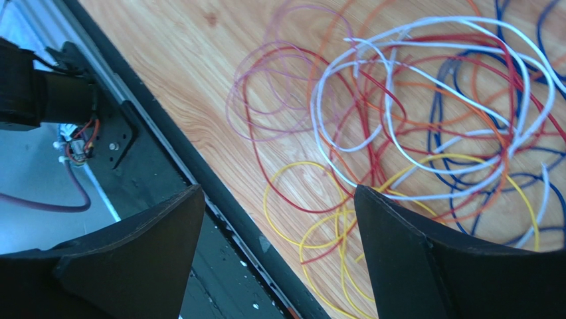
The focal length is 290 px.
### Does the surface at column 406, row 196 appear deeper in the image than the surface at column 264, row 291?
no

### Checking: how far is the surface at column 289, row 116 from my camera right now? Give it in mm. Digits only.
263

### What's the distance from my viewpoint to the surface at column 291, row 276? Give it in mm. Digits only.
278

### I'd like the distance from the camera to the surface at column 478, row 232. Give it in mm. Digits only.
200

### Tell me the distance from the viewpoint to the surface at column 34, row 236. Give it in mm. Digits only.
477

